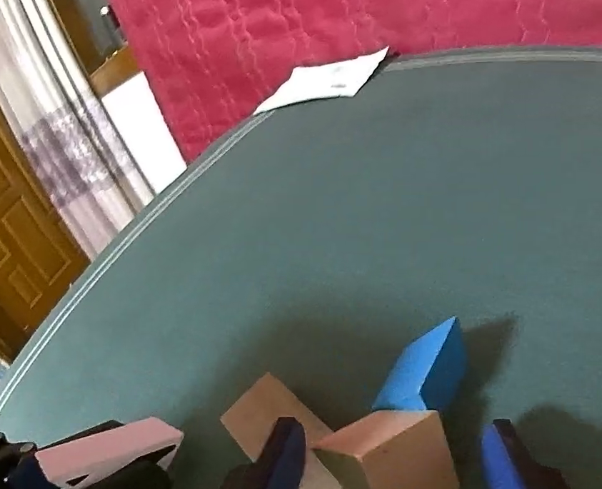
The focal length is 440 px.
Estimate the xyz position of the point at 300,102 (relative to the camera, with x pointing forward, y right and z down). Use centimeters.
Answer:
(47.1, -0.6, -15.7)

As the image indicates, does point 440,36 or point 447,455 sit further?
point 440,36

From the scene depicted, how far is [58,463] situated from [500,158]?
262 millimetres

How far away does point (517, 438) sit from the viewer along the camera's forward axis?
0.306ft

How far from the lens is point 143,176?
6.230 ft

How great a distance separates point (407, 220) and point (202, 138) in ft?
2.242

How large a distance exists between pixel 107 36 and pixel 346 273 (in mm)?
1693

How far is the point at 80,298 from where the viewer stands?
350 millimetres

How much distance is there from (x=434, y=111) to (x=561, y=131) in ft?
0.349

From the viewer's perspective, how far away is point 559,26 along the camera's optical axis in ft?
1.102

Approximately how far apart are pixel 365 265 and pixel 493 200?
0.238 ft

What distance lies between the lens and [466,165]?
0.239 m

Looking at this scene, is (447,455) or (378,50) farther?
(378,50)

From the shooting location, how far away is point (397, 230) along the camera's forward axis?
0.714ft

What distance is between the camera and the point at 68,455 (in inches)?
5.39

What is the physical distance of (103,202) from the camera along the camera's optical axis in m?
1.948

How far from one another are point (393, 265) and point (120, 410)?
161mm

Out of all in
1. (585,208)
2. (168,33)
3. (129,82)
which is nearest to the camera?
(585,208)

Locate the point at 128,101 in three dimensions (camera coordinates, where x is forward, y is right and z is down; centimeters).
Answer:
(160.4, -70.5, -58.2)

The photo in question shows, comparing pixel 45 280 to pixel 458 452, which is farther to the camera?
pixel 45 280

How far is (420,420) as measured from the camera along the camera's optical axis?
0.105m

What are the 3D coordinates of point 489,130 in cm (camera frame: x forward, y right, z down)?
(26.1, 11.8, -7.8)

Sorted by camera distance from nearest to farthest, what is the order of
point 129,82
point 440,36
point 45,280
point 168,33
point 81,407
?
point 81,407, point 440,36, point 168,33, point 129,82, point 45,280
